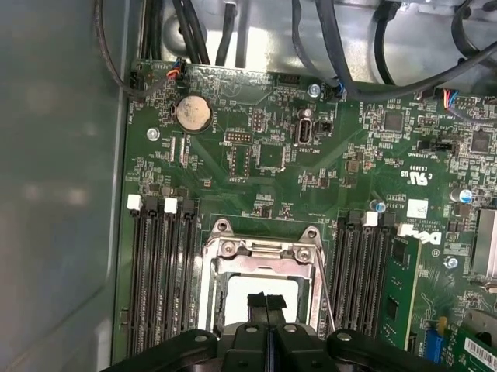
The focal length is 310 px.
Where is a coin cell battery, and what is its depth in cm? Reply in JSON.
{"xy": [192, 115], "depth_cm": 18.2}
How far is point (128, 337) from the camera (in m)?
0.194
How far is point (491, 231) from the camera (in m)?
0.187
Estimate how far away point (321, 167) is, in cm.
19.3
